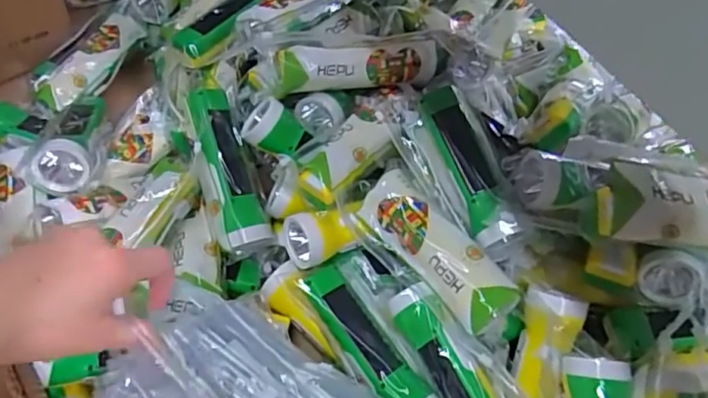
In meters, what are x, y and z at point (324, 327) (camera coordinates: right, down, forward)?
(-0.028, 0.120, 0.533)

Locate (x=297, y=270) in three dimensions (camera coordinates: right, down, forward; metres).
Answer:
(-0.056, 0.071, 0.562)

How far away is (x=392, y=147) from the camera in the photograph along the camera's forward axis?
23.58 inches

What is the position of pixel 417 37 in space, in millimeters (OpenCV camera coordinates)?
(66, -168, 595)

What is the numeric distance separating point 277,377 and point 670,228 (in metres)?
0.346

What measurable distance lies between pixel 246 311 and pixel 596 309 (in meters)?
0.333

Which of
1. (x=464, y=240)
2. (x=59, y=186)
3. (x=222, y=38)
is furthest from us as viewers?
(x=222, y=38)

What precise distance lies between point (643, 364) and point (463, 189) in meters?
0.208

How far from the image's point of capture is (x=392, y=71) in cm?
59.4

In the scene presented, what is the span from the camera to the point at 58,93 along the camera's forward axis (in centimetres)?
68.1

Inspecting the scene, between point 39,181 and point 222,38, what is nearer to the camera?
point 39,181

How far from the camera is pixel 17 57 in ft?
2.330

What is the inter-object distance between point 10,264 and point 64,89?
0.453m

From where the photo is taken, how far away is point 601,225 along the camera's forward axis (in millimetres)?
487

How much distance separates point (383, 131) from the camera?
588 mm

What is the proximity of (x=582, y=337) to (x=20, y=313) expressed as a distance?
0.436 m

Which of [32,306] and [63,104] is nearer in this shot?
[32,306]

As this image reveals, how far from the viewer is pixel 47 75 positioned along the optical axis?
70.6 centimetres

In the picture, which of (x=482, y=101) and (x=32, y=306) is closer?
(x=32, y=306)

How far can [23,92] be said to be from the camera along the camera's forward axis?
2.427ft

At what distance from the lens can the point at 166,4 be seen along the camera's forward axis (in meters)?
0.768

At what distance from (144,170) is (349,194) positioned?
22.1cm

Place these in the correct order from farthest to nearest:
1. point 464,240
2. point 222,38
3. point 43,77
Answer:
point 43,77 → point 222,38 → point 464,240
